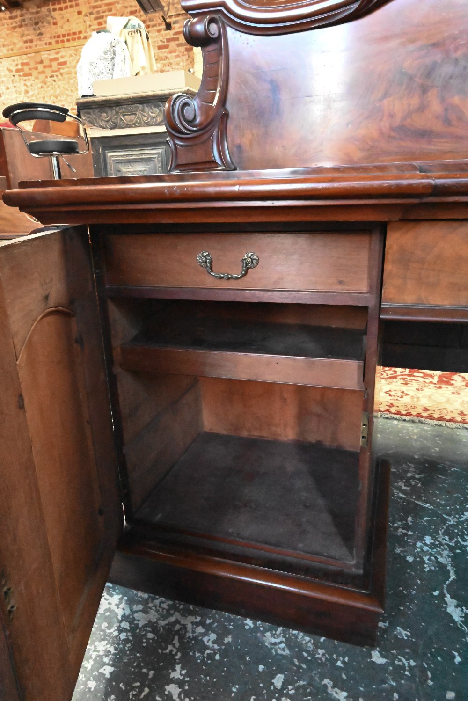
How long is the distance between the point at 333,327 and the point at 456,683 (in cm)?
82

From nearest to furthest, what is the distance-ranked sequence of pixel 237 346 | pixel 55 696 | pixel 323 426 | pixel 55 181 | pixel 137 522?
pixel 55 696 < pixel 55 181 < pixel 237 346 < pixel 137 522 < pixel 323 426

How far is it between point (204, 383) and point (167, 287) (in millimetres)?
770

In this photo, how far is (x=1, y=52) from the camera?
21.0 ft

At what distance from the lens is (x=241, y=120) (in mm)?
1021

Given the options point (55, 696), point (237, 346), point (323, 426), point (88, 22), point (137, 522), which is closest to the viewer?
point (55, 696)

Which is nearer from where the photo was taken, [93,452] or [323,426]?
[93,452]

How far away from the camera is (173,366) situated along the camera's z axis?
1.04 m

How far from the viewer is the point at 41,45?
6133 mm

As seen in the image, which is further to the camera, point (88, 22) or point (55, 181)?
point (88, 22)

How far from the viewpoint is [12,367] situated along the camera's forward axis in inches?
23.9

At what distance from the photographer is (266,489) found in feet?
4.50

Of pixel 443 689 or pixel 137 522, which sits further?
pixel 137 522

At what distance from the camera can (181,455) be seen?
157 cm

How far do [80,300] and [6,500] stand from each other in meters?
0.46

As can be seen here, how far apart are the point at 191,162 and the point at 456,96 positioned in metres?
0.57

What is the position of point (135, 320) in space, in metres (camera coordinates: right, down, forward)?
(-0.26, -0.08, 1.16)

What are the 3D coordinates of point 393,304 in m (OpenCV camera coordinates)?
(0.30, -0.09, 0.84)

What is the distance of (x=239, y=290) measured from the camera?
3.02 ft

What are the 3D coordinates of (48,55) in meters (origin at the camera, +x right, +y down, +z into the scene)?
(-2.54, -4.05, 6.13)

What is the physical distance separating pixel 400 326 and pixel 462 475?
588mm

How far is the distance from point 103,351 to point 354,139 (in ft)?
2.39

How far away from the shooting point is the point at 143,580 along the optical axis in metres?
1.18
